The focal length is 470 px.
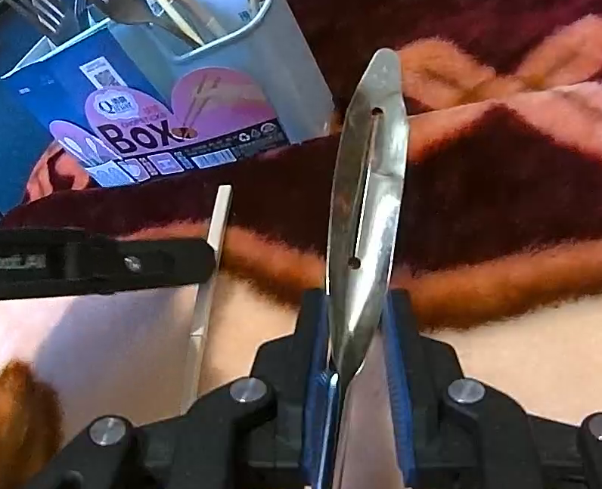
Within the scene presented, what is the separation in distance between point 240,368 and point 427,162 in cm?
11.1

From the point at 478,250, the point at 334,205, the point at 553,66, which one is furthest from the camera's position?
the point at 553,66

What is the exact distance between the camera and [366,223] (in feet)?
0.410

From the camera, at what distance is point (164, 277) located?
165mm

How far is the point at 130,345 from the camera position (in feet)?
0.655

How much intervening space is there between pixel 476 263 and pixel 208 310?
105mm

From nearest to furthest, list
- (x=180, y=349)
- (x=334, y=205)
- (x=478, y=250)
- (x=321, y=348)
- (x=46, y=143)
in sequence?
1. (x=321, y=348)
2. (x=334, y=205)
3. (x=478, y=250)
4. (x=180, y=349)
5. (x=46, y=143)

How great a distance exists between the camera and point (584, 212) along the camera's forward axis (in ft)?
0.447

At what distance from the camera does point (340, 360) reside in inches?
4.34

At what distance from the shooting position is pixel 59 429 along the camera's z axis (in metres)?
0.185

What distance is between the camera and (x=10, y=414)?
8.19 inches

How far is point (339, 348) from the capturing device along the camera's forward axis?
4.40 inches

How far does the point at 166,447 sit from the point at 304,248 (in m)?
0.122

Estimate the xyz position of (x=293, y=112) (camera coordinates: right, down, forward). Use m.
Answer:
(-0.005, -0.069, 0.239)

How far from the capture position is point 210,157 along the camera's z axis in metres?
0.264

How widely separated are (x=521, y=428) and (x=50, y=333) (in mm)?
248

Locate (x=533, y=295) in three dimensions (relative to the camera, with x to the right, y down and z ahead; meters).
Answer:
(0.071, 0.017, 0.130)

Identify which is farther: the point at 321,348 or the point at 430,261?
the point at 430,261

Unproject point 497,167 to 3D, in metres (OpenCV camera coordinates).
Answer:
(0.076, -0.029, 0.167)

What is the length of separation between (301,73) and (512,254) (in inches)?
6.16

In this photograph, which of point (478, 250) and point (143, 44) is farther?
point (143, 44)

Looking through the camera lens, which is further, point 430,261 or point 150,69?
point 150,69

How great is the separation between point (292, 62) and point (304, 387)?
19.2cm
